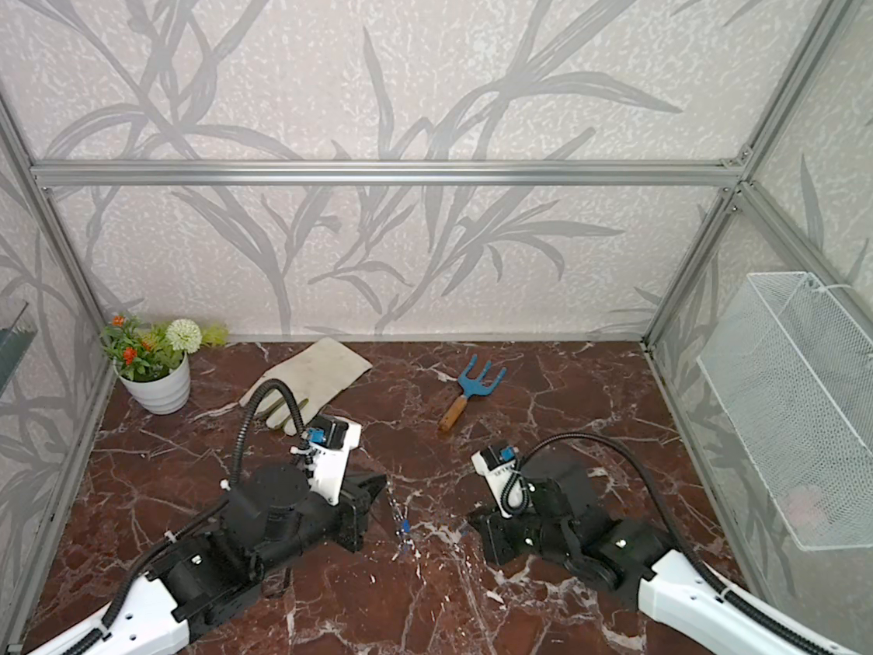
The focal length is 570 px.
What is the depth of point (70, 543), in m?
0.948
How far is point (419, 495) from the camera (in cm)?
100.4
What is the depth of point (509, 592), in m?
0.892
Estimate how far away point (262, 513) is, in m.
0.507
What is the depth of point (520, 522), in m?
0.702
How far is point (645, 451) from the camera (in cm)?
106.8
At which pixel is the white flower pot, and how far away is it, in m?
(168, 393), 1.059 m
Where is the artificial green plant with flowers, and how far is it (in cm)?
(135, 357), 99.5 cm
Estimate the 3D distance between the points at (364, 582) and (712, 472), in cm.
70.3
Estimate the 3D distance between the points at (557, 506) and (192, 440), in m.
0.700
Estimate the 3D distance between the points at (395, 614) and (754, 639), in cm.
49.9
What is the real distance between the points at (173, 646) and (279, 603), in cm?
39.5
